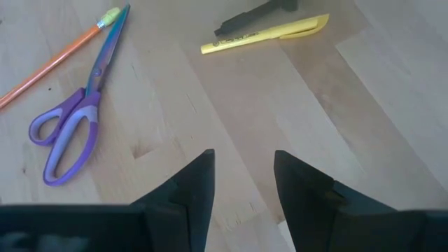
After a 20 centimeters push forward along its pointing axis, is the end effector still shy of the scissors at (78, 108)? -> no
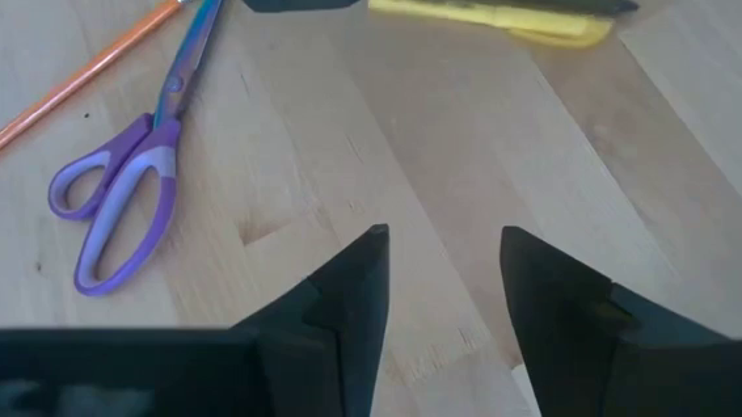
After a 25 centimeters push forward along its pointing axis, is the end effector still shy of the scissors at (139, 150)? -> no
